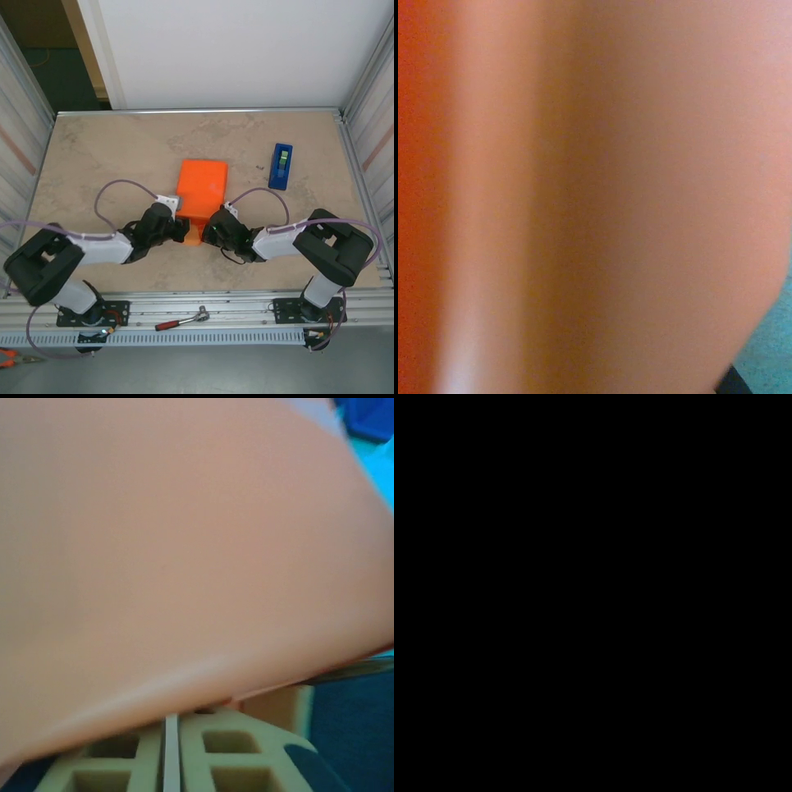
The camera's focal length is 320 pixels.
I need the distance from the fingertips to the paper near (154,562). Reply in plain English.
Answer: The Euclidean distance from the gripper fingertips to the paper near (154,562) is 0.044 metres.
